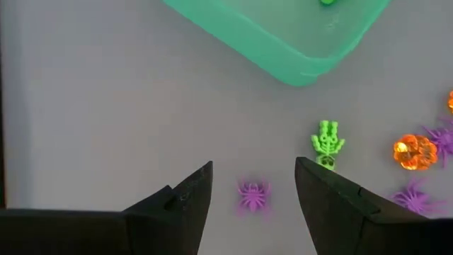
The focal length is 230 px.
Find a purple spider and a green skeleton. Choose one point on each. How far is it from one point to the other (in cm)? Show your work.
Purple spider: pixel (253, 195), depth ~ 16.6 cm
Green skeleton: pixel (327, 140), depth ~ 15.5 cm
Difference across the image ~ 6.3 cm
Depth difference = 16.6 - 15.5 = 1.1 cm
Distance = sqrt(difference across the image**2 + depth difference**2) = sqrt(6.3**2 + 1.1**2) = 6.4 cm
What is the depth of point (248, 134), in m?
0.173
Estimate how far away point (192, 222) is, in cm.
6.9
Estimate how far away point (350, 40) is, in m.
0.113
